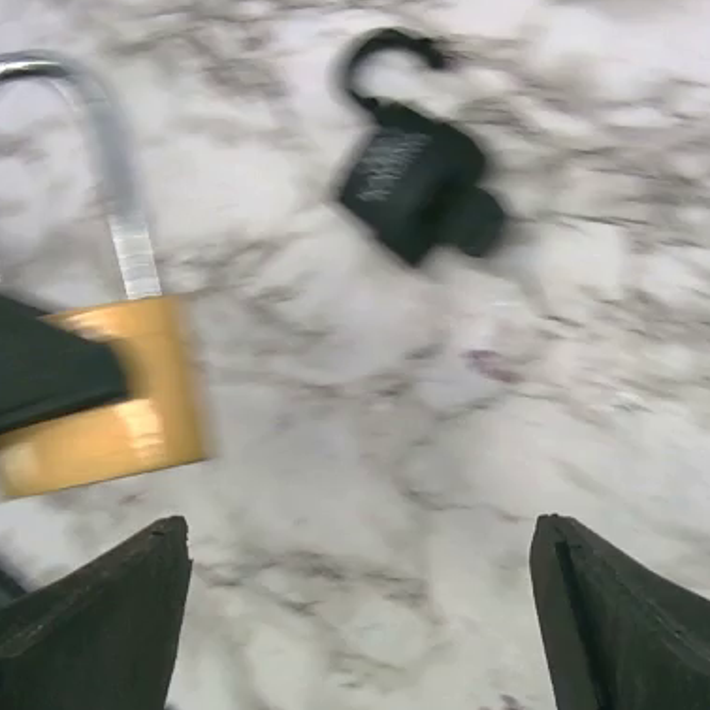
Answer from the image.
In this photo, would you say the brass padlock seen at column 153, row 430 is down or up from the black padlock seen at column 413, row 179?
down
Which way, left or right, should the black padlock seen at column 413, row 179 be dragged across the image to reach the brass padlock seen at column 153, row 430?
left
